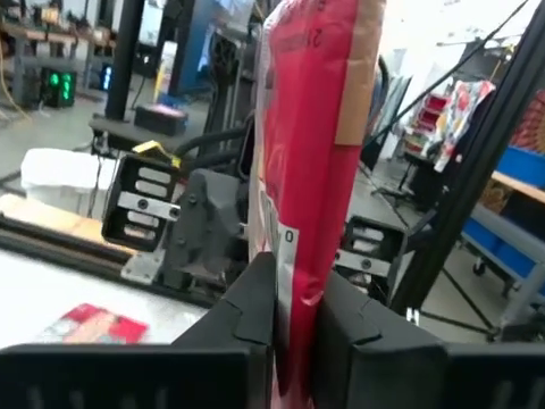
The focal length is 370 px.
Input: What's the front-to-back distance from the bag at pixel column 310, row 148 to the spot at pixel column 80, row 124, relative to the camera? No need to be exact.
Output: around 428 cm
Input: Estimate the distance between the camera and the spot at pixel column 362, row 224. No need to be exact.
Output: around 23 cm
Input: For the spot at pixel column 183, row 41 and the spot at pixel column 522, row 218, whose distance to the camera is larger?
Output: the spot at pixel column 522, row 218
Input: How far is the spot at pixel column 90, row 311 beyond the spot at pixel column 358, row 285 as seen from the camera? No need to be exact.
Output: around 25 cm
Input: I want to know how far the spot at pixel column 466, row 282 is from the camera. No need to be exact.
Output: around 334 cm
